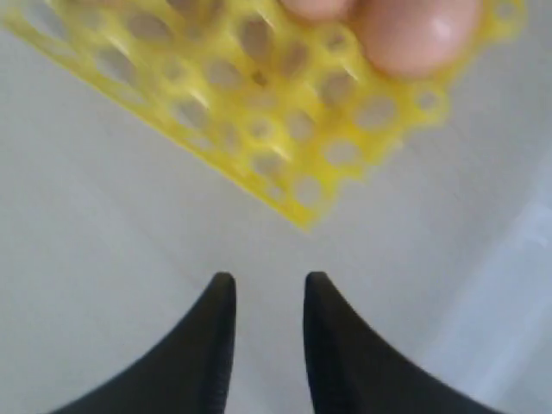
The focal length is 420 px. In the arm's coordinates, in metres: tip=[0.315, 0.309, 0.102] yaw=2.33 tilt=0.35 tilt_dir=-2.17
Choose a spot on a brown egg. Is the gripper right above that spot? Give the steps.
Brown egg: pixel (410, 38)
Spot straight below the gripper: (284, 247)
Offset right in the image ≈ 0.047 m
Offset up in the image ≈ 0.089 m
Image right, in the arm's axes = (cos(yaw), sin(yaw)) = (cos(2.33), sin(2.33)) = (-0.688, 0.725)
Image up, in the arm's axes = (-sin(yaw), cos(yaw)) = (-0.725, -0.688)
Move = offset right × image right + offset up × image up = 0.047 × (-0.688, 0.725) + 0.089 × (-0.725, -0.688) = (-0.097, -0.027) m
Goal = tip + move = (0.315, 0.309) + (-0.097, -0.027) = (0.218, 0.282) m
Distance to move = √((-0.097)² + (-0.027)²) = 0.101 m
Lined up (within 0.02 m)? 0.101 ≥ 0.02, so no
